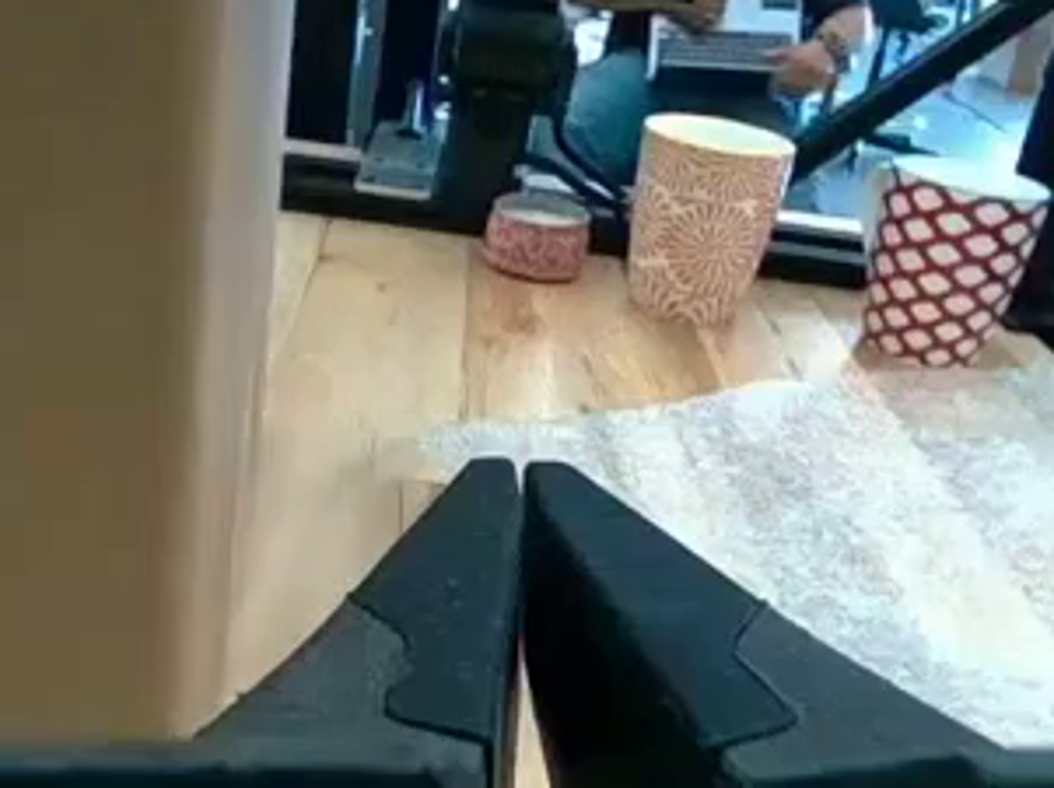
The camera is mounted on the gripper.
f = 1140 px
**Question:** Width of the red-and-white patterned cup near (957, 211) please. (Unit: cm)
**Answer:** 7.9

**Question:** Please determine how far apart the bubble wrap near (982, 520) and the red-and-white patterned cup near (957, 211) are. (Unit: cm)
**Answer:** 18.8

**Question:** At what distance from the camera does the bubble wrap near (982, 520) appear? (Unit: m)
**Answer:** 0.476

